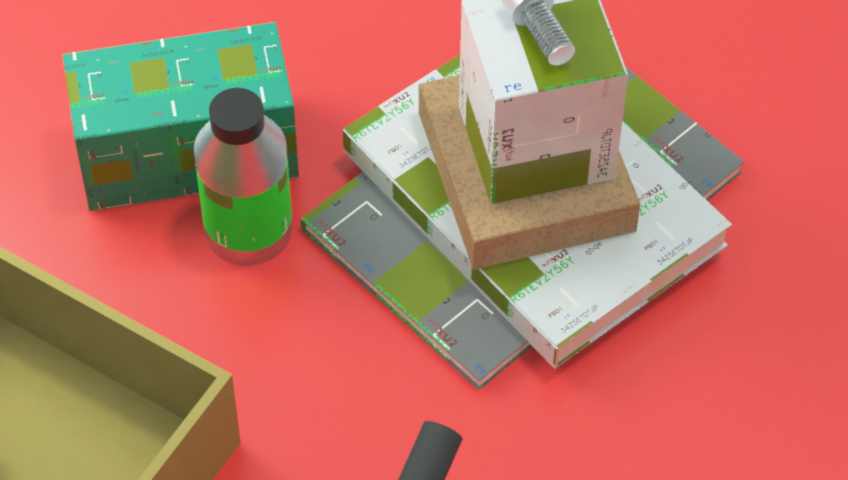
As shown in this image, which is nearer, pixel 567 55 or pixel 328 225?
pixel 567 55

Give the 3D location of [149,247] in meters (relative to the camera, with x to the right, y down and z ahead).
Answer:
(-0.161, 0.004, 1.379)

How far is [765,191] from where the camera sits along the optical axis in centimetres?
140.3

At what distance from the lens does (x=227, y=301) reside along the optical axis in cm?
135.8

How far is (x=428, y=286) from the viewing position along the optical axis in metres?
1.351

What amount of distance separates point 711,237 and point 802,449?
5.20 inches

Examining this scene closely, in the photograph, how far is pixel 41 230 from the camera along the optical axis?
138.5 cm

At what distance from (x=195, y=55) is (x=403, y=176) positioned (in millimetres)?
140

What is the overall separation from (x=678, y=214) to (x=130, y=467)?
34.4cm

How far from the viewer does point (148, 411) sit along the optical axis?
4.311ft

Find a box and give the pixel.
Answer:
(540, 101)

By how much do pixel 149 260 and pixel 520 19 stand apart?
0.275 m

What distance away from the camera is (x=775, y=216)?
4.569ft

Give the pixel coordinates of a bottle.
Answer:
[243,180]

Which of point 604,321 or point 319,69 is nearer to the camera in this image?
point 604,321

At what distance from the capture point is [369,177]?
1392 mm

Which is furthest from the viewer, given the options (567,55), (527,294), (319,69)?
(319,69)

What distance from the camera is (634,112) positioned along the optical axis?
142.1cm

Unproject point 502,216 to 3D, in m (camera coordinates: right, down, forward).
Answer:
(0.044, -0.013, 1.315)
